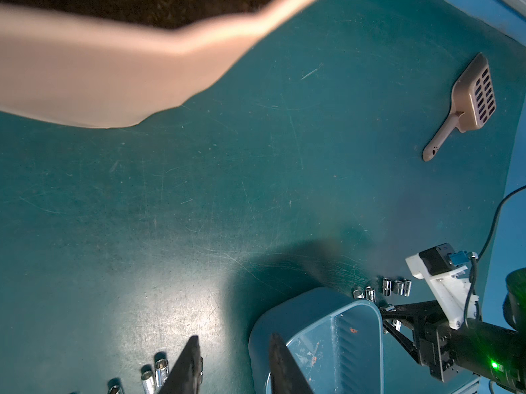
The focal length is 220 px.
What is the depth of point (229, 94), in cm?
22.3
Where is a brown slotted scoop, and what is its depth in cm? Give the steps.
Location: (472, 97)
Endpoints: (450, 106), (486, 122)
Apparent size = √((486 - 450)² + (122 - 106)²) = 39 px
Real size ≈ 6.4 cm
Depth = focal length × real size / apparent size = 220 × 6.4 / 39 = 36.1 cm
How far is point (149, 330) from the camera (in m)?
0.23
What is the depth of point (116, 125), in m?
0.18
